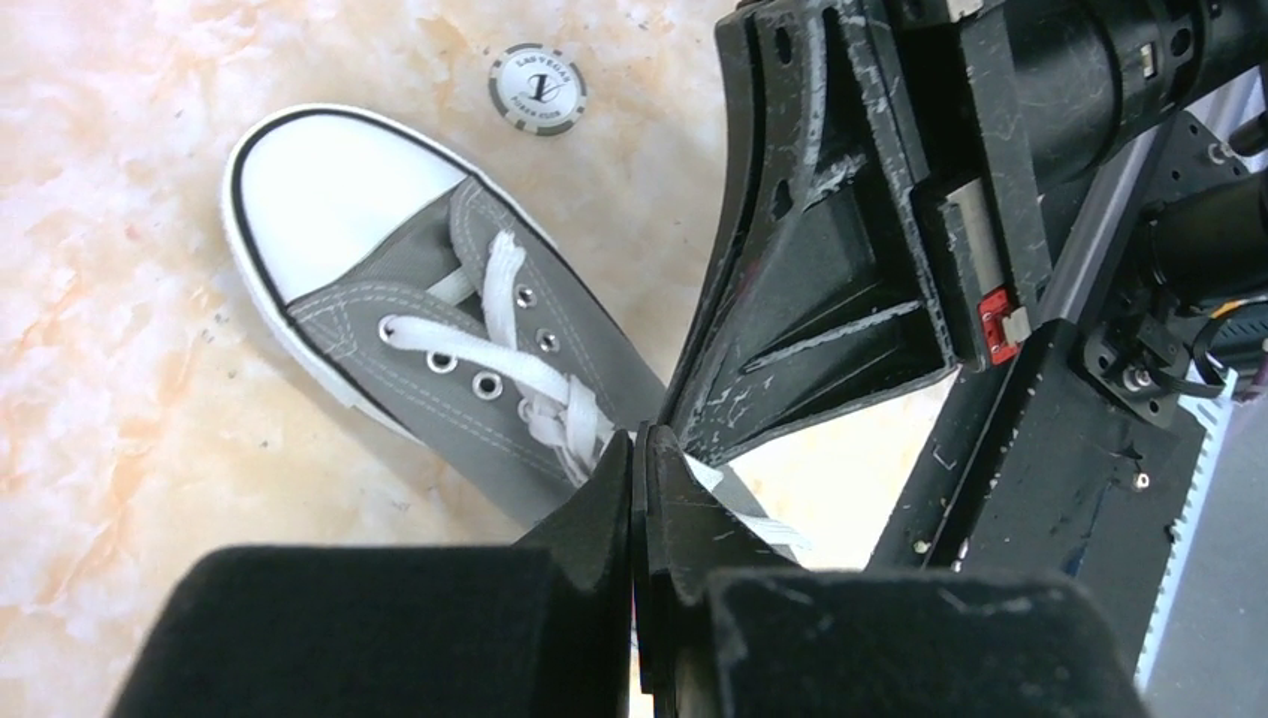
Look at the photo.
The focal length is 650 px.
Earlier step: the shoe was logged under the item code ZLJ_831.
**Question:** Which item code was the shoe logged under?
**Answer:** ZLJ_831

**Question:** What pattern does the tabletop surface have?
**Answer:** The tabletop has a marble-like pattern with cream and orange-tan patches.

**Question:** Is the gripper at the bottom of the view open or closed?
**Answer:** The gripper looks closed, with its finger tips together.

**Question:** How wide must the gripper open to fit around the round token @ (x=537, y=86)?
**Answer:** approx. 4.0cm

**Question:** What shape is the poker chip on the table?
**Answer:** The poker chip is round and flat.

**Question:** If I'm looking through this camera, how far away is the round token @ (x=537, y=86)?
**Answer:** approx. 26.6cm

